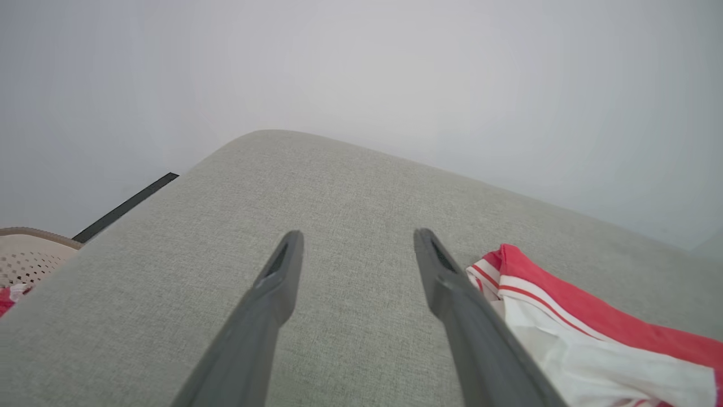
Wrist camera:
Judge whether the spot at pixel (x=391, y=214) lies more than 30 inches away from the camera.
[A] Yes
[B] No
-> B
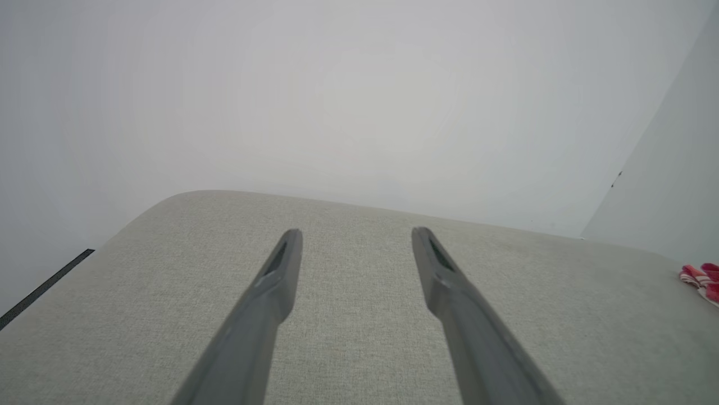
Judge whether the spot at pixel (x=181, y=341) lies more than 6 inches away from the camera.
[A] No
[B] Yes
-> B
